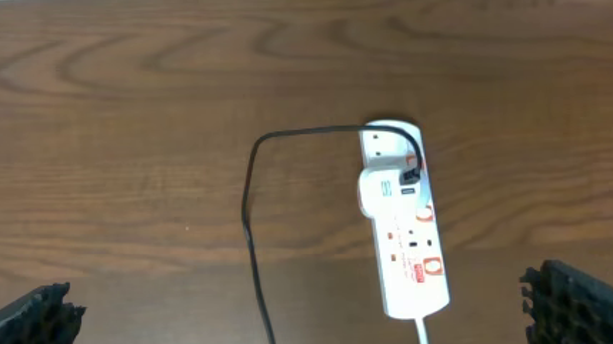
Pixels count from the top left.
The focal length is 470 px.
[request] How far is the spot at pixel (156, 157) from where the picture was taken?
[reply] 526 mm
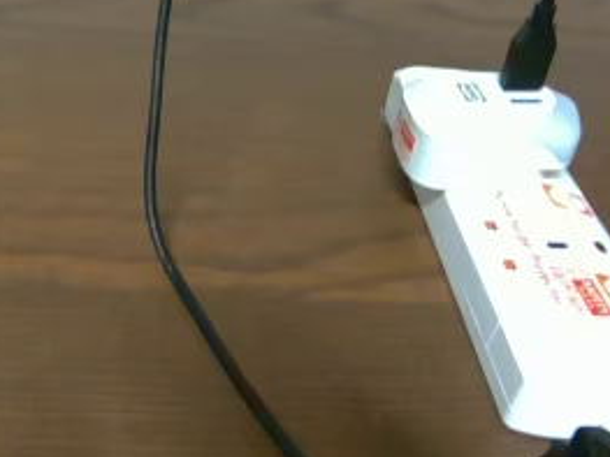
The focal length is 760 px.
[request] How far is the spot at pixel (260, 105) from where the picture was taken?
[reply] 405 mm
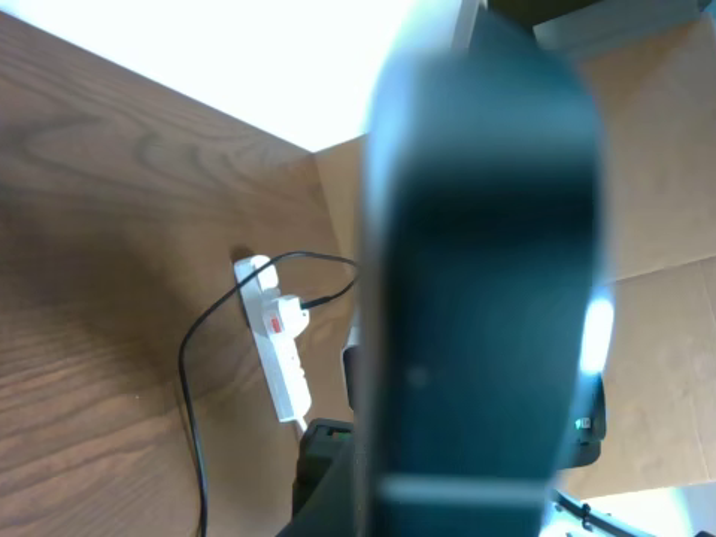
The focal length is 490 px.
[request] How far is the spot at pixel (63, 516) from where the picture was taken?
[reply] 323 mm
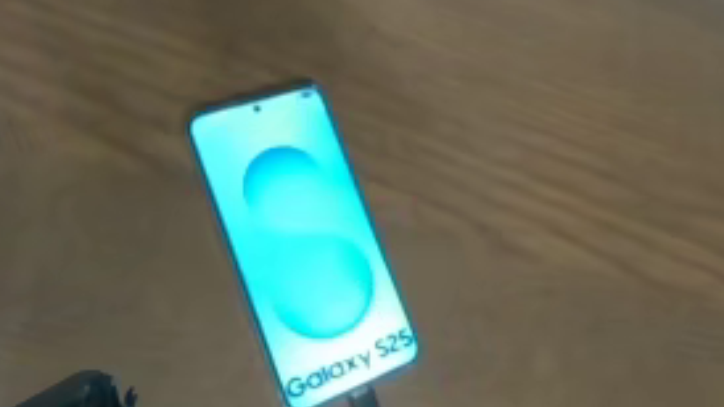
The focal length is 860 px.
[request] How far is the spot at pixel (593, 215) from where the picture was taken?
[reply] 489 mm
